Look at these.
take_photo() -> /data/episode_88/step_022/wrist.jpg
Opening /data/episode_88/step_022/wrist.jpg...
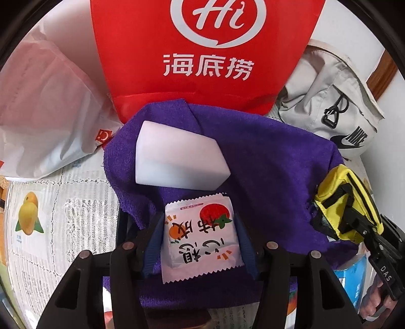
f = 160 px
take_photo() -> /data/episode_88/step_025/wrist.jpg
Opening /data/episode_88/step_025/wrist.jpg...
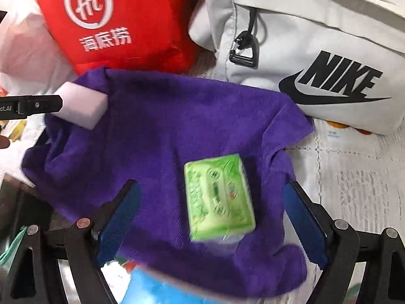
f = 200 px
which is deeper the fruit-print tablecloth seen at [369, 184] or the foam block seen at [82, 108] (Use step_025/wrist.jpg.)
The foam block

